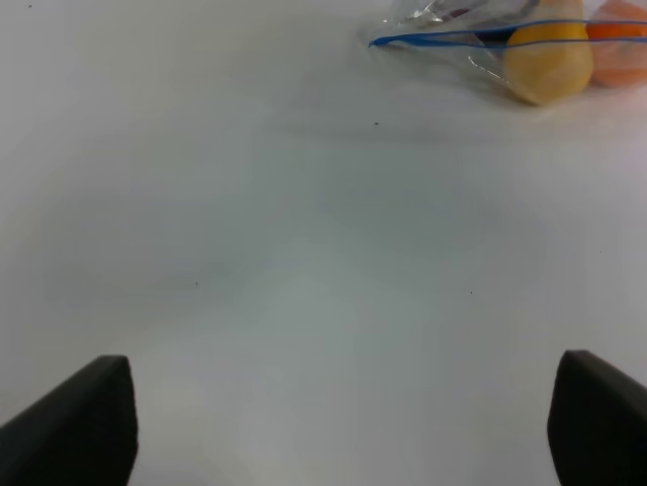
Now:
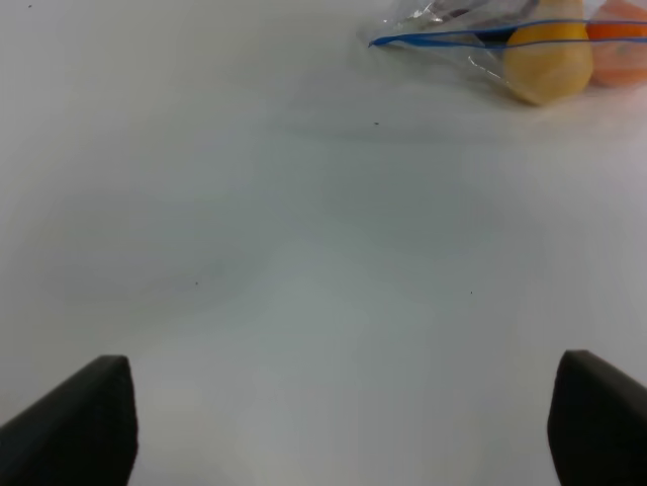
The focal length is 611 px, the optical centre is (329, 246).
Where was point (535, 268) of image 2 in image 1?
[534, 268]
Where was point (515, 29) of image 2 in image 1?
[515, 29]
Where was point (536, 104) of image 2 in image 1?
[536, 104]
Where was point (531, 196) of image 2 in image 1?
[531, 196]
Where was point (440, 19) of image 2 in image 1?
[440, 19]
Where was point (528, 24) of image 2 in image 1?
[528, 24]
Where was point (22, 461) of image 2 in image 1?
on the gripper
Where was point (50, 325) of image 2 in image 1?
[50, 325]
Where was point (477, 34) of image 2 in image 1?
[477, 34]
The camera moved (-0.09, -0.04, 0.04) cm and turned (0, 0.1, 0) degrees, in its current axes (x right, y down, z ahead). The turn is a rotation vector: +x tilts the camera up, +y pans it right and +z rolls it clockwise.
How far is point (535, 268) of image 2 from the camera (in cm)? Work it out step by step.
In image 1: (534, 268)
Lens distortion: small
Corrected for the turn = (534, 268) rotated by (0, -0.1, 0) degrees = (533, 268)
Parallax in x = 533 - 535 = -2 px, too small to triangulate
Depth by eye ≈ 37.8 cm
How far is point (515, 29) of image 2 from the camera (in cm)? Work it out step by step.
In image 1: (515, 29)
Lens distortion: small
Corrected for the turn = (515, 29) rotated by (0, -0.1, 0) degrees = (514, 29)
Parallax in x = 514 - 515 = -1 px, too small to triangulate
Depth by eye ≈ 46.1 cm
